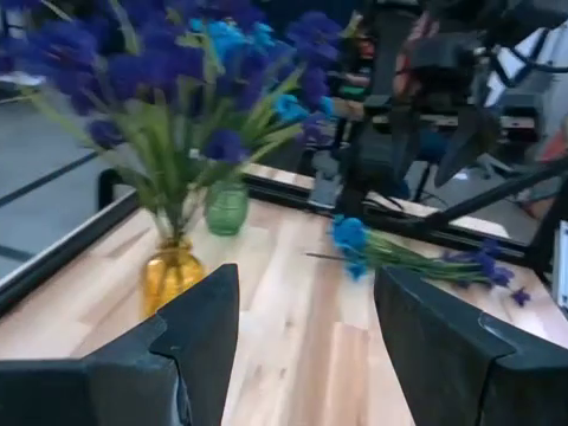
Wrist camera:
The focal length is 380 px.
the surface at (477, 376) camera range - 6.2 cm
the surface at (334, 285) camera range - 57.2 cm
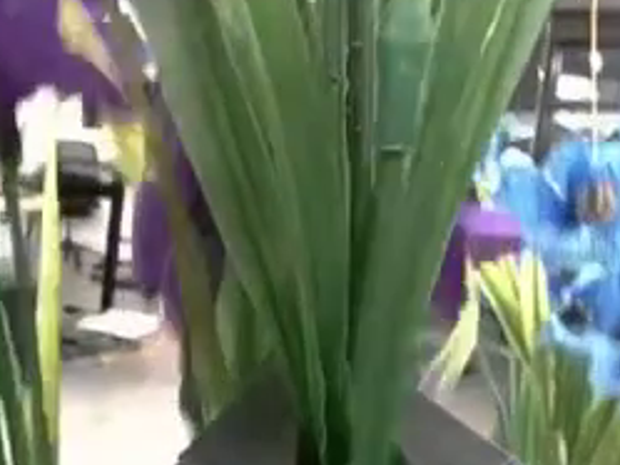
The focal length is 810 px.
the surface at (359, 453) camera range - 8.6 cm
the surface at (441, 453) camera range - 7.7 cm
